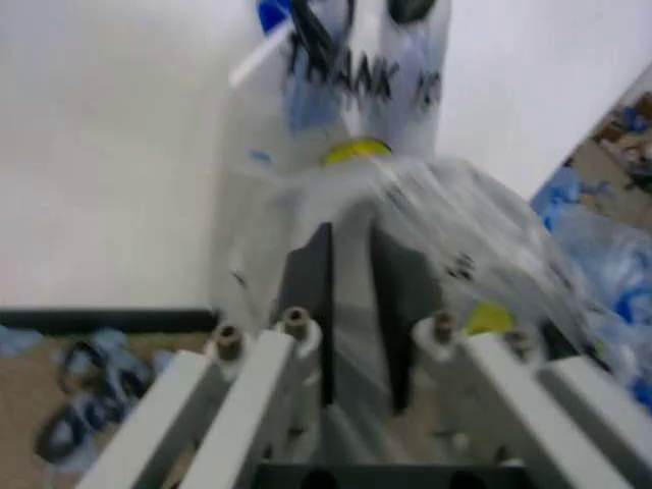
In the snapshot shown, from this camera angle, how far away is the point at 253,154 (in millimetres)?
346

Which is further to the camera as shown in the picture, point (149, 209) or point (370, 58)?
point (149, 209)

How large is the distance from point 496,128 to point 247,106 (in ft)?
1.311

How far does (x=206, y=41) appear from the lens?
0.315m

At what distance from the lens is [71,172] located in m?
0.354

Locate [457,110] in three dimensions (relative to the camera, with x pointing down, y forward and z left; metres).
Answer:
(-0.146, 0.468, -0.190)

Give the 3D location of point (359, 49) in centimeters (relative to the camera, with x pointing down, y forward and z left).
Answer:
(-14.7, 32.8, -3.5)

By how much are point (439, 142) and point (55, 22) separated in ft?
1.493

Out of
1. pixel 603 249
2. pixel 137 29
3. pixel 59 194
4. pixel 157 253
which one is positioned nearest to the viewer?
pixel 137 29

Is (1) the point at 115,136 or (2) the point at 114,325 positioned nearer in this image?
(1) the point at 115,136

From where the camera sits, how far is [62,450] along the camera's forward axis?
0.447 m

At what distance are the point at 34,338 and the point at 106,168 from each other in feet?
0.867

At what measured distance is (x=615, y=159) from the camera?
2.925 m

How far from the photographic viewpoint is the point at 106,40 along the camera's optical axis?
291 millimetres

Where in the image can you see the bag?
[448, 234]

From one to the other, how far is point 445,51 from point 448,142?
133mm

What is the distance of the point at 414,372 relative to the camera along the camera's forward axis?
0.313 ft

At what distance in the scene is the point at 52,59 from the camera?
28.8 cm
